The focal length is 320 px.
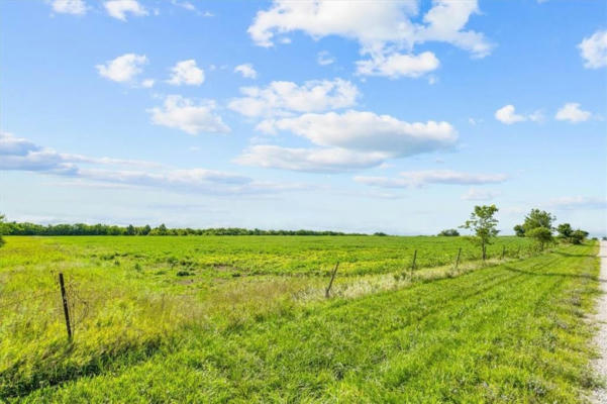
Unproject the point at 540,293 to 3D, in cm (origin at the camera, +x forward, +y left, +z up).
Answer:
(1406, -1027, -396)

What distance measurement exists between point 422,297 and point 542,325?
4.13 meters

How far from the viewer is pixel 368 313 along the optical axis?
10430 mm

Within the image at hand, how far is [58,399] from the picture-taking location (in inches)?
213

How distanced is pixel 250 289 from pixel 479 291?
1021cm

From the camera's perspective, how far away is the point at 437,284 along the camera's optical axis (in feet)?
53.3

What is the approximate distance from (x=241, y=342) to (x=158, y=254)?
34.8 meters

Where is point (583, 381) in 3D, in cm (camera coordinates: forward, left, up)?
(632, -544, -349)

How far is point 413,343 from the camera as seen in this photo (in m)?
7.95

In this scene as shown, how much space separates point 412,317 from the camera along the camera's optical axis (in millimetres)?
10094

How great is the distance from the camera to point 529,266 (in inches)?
1039

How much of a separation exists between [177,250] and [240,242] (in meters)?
26.0

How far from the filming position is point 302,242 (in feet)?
236

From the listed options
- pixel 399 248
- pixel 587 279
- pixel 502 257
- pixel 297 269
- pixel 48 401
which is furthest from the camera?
pixel 399 248

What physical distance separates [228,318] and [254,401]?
12.9 feet

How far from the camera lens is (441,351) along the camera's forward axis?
7.39 meters

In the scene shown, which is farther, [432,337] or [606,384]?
[432,337]

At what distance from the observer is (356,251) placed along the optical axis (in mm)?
46781

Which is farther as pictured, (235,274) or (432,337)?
(235,274)

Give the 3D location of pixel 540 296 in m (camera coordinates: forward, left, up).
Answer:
(13.48, -9.85, -3.92)

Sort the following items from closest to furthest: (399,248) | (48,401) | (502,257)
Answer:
(48,401)
(502,257)
(399,248)

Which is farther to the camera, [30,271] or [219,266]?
[219,266]

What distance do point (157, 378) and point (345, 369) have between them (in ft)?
12.1
